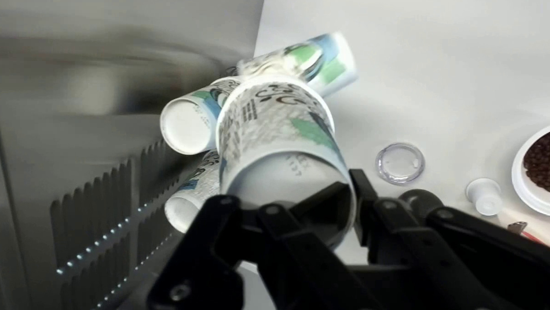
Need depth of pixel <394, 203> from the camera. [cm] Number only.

12.9

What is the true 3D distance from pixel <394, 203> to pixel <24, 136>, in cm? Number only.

26.2

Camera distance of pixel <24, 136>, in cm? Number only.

25.0

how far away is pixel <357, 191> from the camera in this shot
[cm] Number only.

14.8

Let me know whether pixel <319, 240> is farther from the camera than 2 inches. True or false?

true

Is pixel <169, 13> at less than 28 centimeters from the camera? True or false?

false

